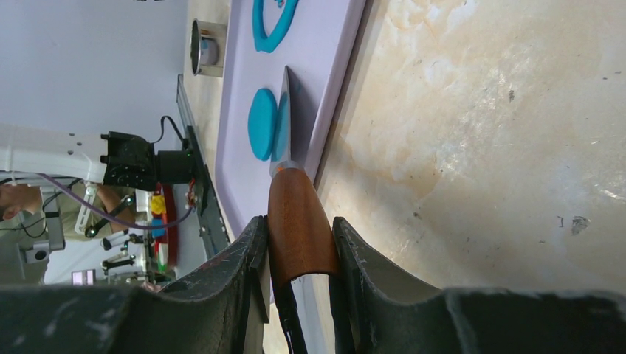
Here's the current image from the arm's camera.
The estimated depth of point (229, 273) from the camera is 81 mm.
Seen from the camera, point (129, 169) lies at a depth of 519 mm.
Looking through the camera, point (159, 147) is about 882 mm away.
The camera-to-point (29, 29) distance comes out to 608 mm.
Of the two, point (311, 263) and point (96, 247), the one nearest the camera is point (311, 263).
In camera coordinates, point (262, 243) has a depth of 110 mm.
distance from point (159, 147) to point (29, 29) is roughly 359 mm
